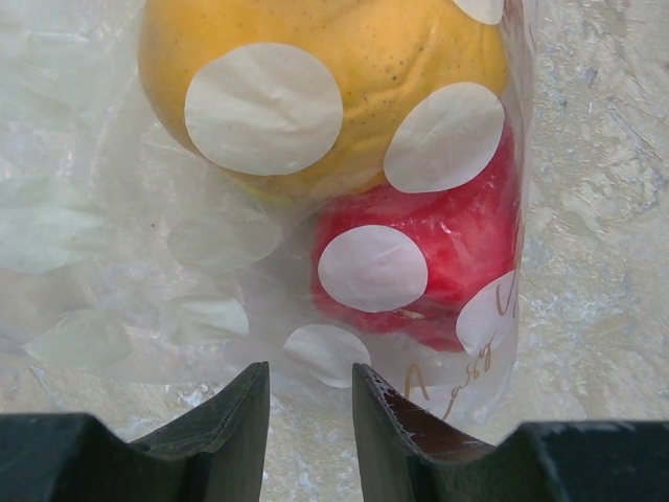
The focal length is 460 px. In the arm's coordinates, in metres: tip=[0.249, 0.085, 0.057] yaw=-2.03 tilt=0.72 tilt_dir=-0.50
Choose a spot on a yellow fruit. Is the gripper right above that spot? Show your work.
Yellow fruit: pixel (325, 62)
Spot straight below the gripper: (309, 361)
Offset right in the picture ≈ 0.002 m
Offset up in the picture ≈ 0.073 m
Picture right, in the arm's axes = (cos(yaw), sin(yaw)) = (cos(-2.03), sin(-2.03)) = (-0.443, -0.896)
Picture up, in the arm's axes = (-sin(yaw), cos(yaw)) = (0.896, -0.443)
Move = offset right × picture right + offset up × picture up = 0.002 × (-0.443, -0.896) + 0.073 × (0.896, -0.443) = (0.065, -0.034) m
Goal = tip + move = (0.249, 0.085) + (0.065, -0.034) = (0.314, 0.051) m
Distance to move = √(0.065² + (-0.034)²) = 0.073 m
Lined up (within 0.02 m)? 0.073 ≥ 0.02, so no
